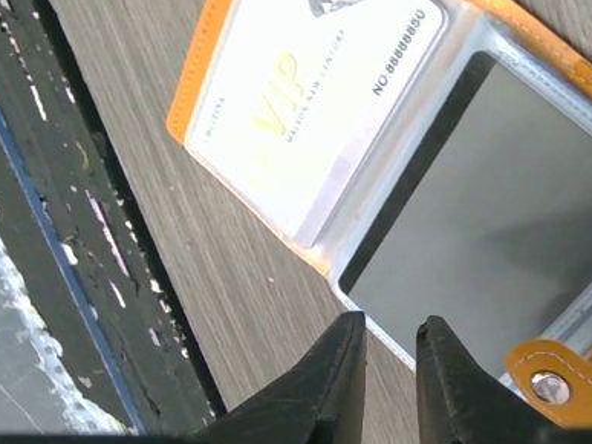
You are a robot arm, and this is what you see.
the spot at pixel (444, 137) z distance from camera (m) = 0.159
true distance the black card at (493, 219) to the pale white card at (311, 72) (m) = 0.064
the black card at (493, 219) distance from lens (m) = 0.158
range the spot at pixel (146, 48) to the spot at pixel (470, 340) (m) = 0.150
the pale white card at (311, 72) depth from viewpoint (m) = 0.182
the spot at pixel (273, 5) depth (from camera) (m) = 0.183
the spot at pixel (470, 340) range from camera (m) = 0.174
depth diff the spot at pixel (292, 187) - the spot at pixel (490, 126) (m) = 0.049
